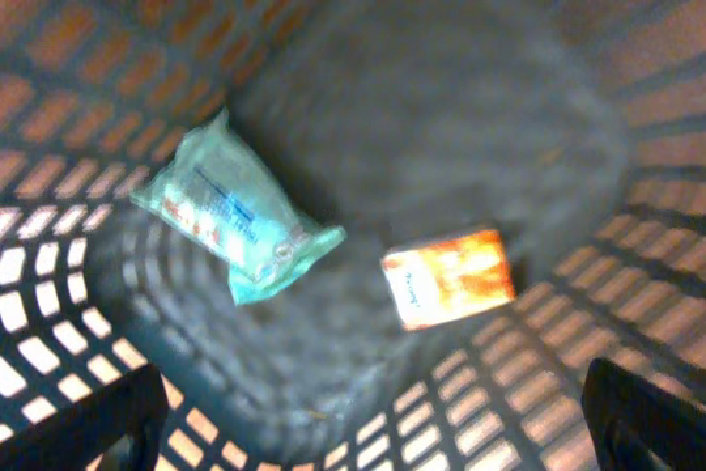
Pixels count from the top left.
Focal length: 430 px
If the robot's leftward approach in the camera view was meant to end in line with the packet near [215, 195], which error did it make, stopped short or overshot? stopped short
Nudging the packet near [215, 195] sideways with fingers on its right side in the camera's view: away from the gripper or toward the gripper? away from the gripper
